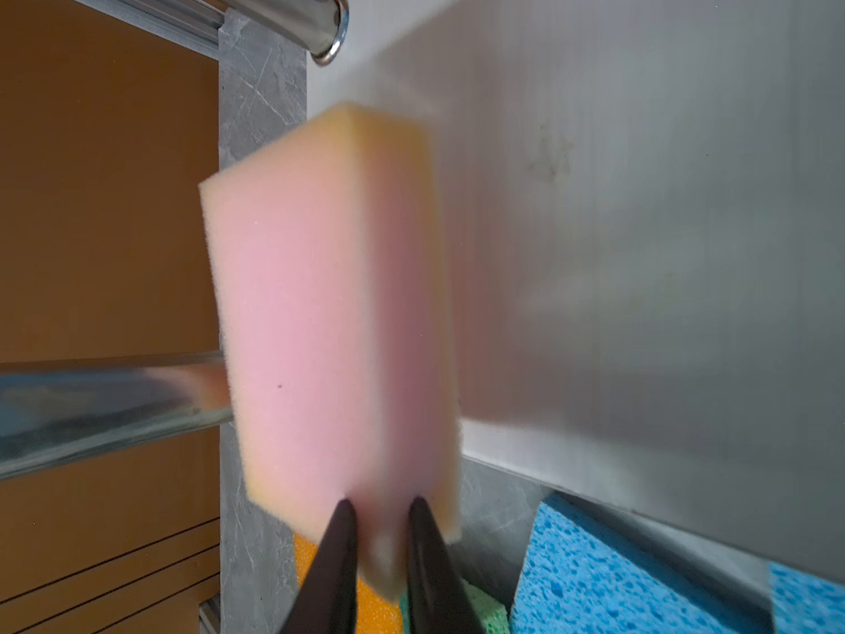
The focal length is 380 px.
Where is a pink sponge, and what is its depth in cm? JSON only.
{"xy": [321, 324], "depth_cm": 8.7}
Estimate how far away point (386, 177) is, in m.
0.08
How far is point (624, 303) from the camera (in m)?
0.10
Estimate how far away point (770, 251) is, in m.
0.08
